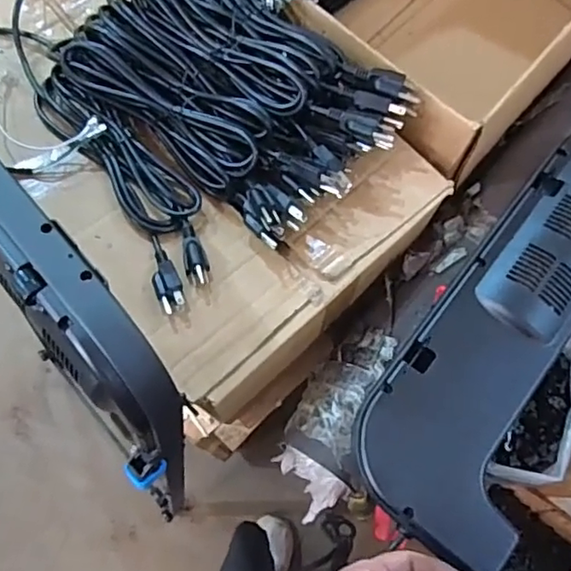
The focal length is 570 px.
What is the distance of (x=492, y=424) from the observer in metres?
0.529

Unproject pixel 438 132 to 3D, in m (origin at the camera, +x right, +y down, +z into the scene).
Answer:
(0.159, -0.160, 0.603)

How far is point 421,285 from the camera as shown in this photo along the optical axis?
2.040ft

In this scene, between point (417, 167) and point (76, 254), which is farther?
point (417, 167)

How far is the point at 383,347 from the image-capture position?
1.950ft

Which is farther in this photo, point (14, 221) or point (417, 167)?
point (417, 167)

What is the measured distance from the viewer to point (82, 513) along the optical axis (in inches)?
53.70

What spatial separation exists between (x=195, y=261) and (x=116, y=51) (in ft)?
0.800

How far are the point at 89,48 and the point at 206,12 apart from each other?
12.8 cm

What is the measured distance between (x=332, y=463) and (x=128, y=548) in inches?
37.69

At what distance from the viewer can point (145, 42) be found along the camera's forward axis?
59.5cm

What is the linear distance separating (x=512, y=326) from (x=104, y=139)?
17.90 inches

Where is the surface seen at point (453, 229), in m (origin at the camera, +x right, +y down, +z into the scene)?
(0.182, -0.062, 0.629)

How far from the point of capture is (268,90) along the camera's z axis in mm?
590

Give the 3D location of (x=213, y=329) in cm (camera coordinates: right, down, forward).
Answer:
(-6.9, 4.1, 54.7)

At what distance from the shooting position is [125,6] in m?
0.597

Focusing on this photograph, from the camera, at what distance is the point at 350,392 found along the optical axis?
58.2cm

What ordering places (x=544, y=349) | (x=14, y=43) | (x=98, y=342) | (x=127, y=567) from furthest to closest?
(x=127, y=567)
(x=14, y=43)
(x=544, y=349)
(x=98, y=342)

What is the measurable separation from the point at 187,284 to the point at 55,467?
1056 millimetres

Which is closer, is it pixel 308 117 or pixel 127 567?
pixel 308 117

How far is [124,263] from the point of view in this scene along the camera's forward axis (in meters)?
0.566

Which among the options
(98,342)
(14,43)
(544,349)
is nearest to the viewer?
(98,342)

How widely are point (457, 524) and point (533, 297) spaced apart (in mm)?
222
